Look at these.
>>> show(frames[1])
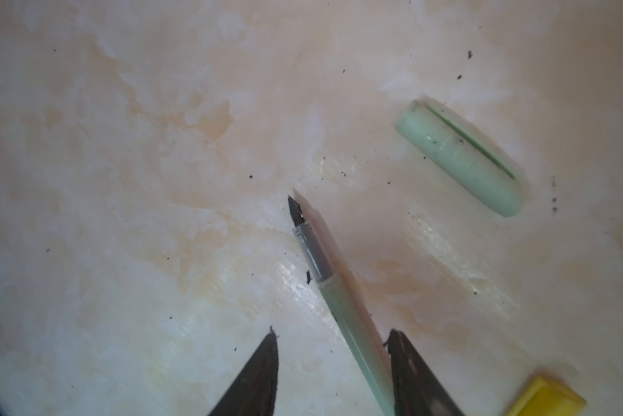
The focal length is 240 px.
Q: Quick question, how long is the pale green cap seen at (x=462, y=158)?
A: ~5.7 cm
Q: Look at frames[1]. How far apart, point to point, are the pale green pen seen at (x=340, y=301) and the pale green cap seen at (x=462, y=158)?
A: ~7.8 cm
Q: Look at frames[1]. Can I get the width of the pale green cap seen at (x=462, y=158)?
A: ~2.4 cm
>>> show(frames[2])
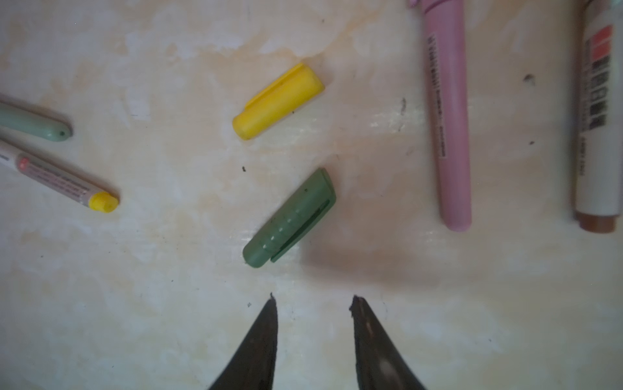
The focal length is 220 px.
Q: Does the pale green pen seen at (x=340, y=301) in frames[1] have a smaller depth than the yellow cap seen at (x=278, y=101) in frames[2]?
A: no
